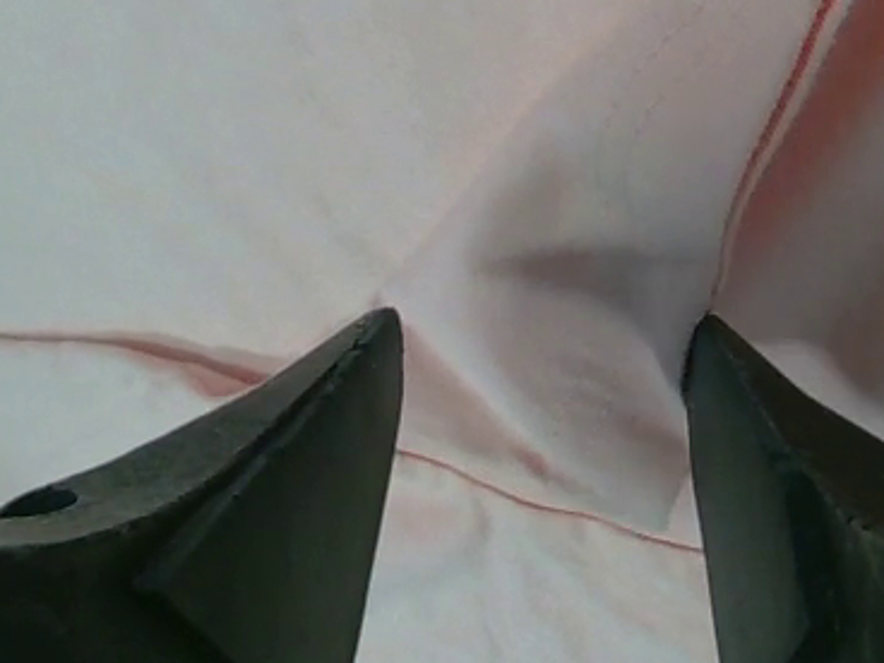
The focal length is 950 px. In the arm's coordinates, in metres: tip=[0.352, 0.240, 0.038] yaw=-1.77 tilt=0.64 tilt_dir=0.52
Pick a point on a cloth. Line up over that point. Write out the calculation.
Cloth: pixel (551, 6)
Going straight down, the gripper lands at: (587, 291)
Gap right in the image ~ -0.009 m
Gap up in the image ~ 0.047 m
Image right, in the arm's axes = (cos(yaw), sin(yaw)) = (cos(-1.77), sin(-1.77)) = (-0.198, -0.980)
Image up, in the arm's axes = (-sin(yaw), cos(yaw)) = (0.980, -0.198)
Move = gap right * image right + gap up * image up = -0.009 * (-0.198, -0.980) + 0.047 * (0.980, -0.198) = (0.048, 0.000) m
Target = tip + move = (0.352, 0.240) + (0.048, 0.000) = (0.400, 0.240) m
Length of the move = sqrt(0.048**2 + 0.000**2) = 0.048 m
Lined up before the move (within 0.02 m)? 0.048 >= 0.02, so no
